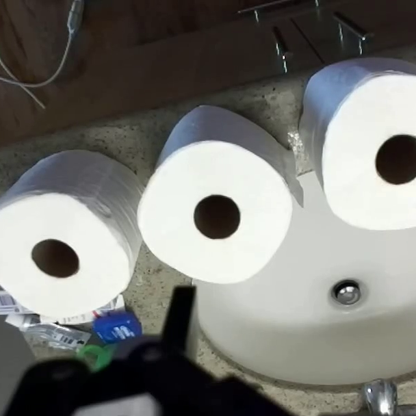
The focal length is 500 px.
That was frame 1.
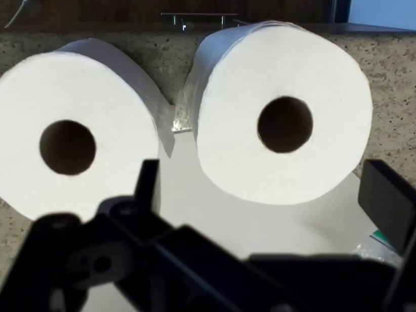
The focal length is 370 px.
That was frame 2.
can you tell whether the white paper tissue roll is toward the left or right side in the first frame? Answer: Left.
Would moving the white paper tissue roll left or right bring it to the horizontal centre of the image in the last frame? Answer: Left.
